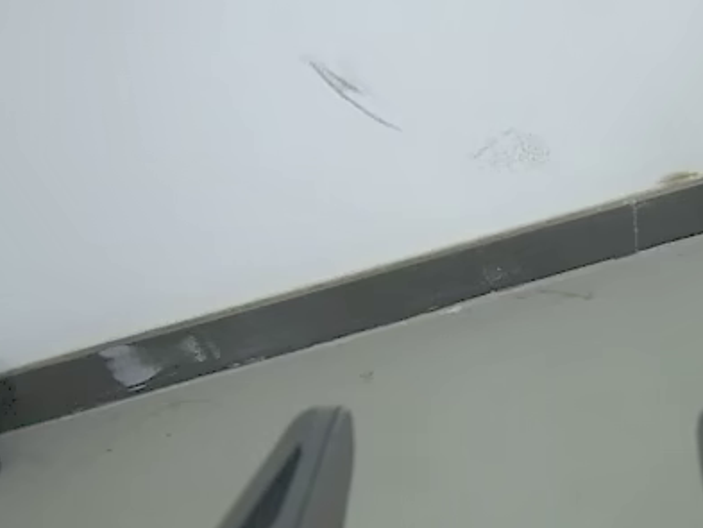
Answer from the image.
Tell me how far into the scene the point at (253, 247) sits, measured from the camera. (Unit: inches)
Estimated at 23.9 inches.

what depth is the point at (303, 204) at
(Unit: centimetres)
Depth: 59.1 centimetres.

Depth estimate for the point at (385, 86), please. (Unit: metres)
0.545 metres.

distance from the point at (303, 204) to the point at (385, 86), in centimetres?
About 9.7 centimetres apart.

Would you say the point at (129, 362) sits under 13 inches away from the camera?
No

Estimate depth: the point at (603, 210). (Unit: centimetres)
60.3 centimetres or so.

